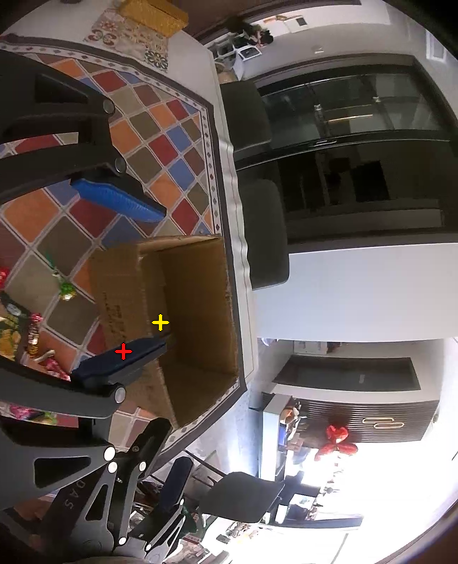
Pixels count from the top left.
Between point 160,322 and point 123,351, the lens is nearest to point 123,351.
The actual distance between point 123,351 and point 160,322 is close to 0.303 m.
